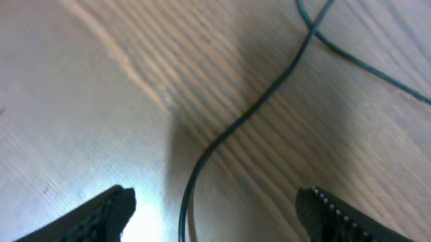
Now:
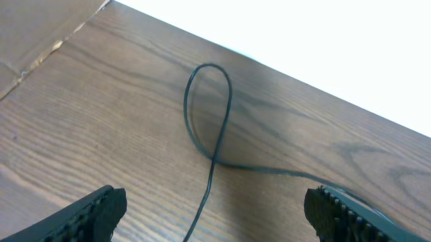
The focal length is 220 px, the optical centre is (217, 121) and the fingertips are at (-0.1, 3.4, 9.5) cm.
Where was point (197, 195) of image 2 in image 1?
[272, 70]
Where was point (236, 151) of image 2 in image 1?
[344, 33]
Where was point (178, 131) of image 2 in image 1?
out of view
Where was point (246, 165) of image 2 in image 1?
[353, 56]
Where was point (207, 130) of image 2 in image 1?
out of view
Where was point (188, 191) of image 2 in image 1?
[260, 59]
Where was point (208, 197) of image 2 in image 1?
[287, 78]
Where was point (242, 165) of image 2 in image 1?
[347, 55]
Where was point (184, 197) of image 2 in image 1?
[252, 65]
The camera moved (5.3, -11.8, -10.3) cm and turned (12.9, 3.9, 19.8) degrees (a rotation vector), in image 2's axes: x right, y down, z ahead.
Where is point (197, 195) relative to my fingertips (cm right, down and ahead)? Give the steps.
Same point in image 1: (272, 70)
Lens distortion: small
Without the rotation = (272, 70) rotated by (-12.9, -3.9, -19.8) degrees = (244, 108)
Disparity in y = 108 − 195 = -87 px
Pixels from centre = 108 − 121 = -13 px
Depth = (focal length × move down − pixels from centre × move ahead) ÷ disparity = (220 × (-11.8) − (-13) × (-10.3)) ÷ (-87) = (-2596 − 133.9) ÷ (-87) = -2729.9 ÷ (-87) = 31.4 cm
Right of the camera = (x − centre x) × depth ÷ focal length = (197 − 217) × 31.4 ÷ 220 = -2.9 cm
Down from the camera = (y − centre y) × depth ÷ focal length = (195 − 121) × 31.4 ÷ 220 = 10.6 cm
Offset = (right, down, depth) − fingertips = (-2.9, 10.6, 31.4) − (-0.1, 3.4, 9.5) = (-2.8, 7.2, 21.9) cm
Between the fingers? no
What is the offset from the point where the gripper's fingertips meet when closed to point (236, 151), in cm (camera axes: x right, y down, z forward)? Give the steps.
Same point in image 1: (344, 33)
Lens distortion: small
Without the rotation = (344, 33) rotated by (-12.9, -3.9, -19.8) degrees = (291, 57)
Disparity in y = 57 − 151 = -94 px
Pixels from centre = 57 − 121 = -64 px
Depth = (focal length × move down − pixels from centre × move ahead) ÷ disparity = (220 × (-11.8) − (-64) × (-10.3)) ÷ (-94) = (-2596 − 659.2) ÷ (-94) = -3255.2 ÷ (-94) = 34.6 cm
Right of the camera = (x − centre x) × depth ÷ focal length = (236 − 217) × 34.6 ÷ 220 = 3.0 cm
Down from the camera = (y − centre y) × depth ÷ focal length = (151 − 121) × 34.6 ÷ 220 = 4.7 cm
Offset = (right, down, depth) − fingertips = (3.0, 4.7, 34.6) − (-0.1, 3.4, 9.5) = (3.1, 1.3, 25.1) cm
Between the fingers? no
